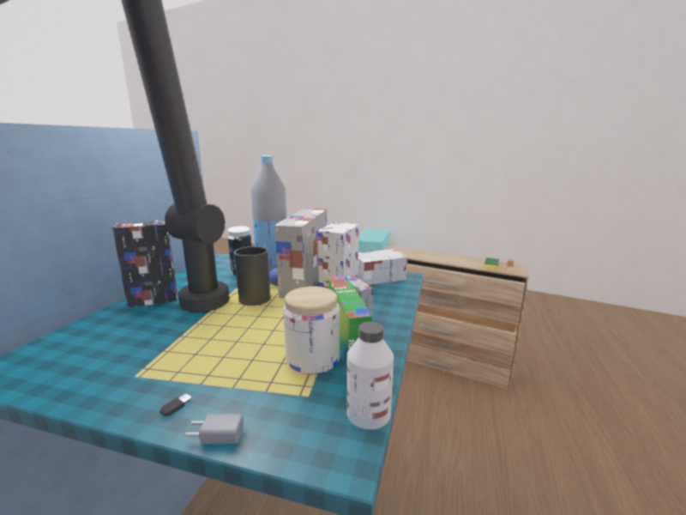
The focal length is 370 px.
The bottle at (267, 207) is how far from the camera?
~89.4 cm
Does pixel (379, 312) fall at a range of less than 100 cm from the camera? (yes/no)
yes
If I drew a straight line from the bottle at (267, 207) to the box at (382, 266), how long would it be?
~31.8 cm
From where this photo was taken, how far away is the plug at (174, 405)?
~48.8 cm
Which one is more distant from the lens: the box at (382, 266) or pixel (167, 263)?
the box at (382, 266)
